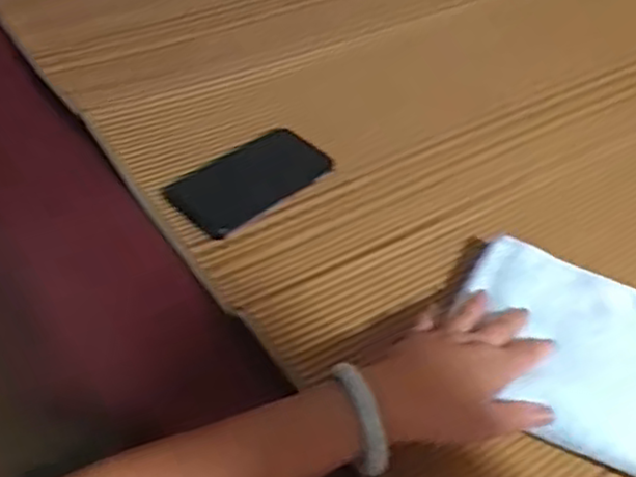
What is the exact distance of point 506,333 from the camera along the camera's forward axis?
0.576 meters

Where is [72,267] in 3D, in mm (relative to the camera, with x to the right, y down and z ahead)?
(-323, 37, 981)

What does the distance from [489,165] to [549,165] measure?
0.232 feet

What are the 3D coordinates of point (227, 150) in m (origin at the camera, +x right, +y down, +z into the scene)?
(-0.095, -0.092, 0.783)

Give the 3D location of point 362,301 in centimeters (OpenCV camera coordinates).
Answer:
(3.9, 5.5, 65.5)

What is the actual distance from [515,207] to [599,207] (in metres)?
0.090

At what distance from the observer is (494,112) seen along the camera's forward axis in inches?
33.33

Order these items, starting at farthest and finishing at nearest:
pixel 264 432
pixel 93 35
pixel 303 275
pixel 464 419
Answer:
1. pixel 93 35
2. pixel 303 275
3. pixel 464 419
4. pixel 264 432

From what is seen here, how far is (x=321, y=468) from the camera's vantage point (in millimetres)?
462

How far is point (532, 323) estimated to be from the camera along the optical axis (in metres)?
0.616

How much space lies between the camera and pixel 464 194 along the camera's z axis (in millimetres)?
755

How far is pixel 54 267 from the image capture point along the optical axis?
3.278ft

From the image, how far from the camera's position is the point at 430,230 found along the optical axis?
0.715 metres

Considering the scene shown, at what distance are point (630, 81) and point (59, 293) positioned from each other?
0.787 meters

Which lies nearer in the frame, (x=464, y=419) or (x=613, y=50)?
(x=464, y=419)

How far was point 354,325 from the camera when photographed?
636mm

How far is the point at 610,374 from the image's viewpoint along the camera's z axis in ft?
1.889

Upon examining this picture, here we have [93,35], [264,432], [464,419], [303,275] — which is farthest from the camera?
[93,35]

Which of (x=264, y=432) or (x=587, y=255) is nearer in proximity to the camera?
(x=264, y=432)

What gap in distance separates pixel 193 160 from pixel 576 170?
0.407 meters

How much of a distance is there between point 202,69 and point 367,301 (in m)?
0.370

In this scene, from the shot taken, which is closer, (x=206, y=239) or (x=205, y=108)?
(x=206, y=239)

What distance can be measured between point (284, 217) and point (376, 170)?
11.8 centimetres
